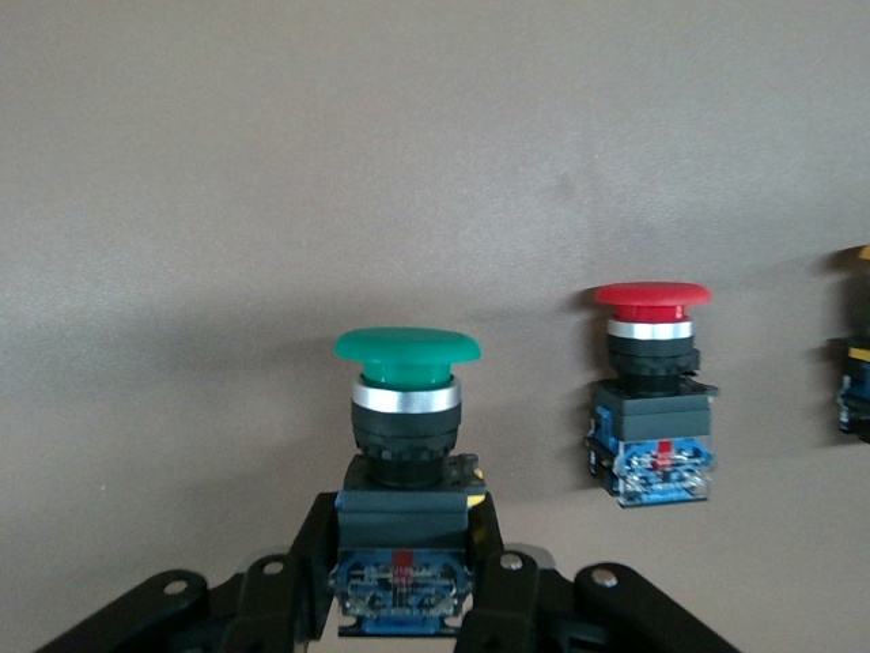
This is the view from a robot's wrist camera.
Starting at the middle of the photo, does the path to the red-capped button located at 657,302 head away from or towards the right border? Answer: Towards.
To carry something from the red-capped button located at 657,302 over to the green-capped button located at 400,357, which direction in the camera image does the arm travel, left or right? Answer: Left.
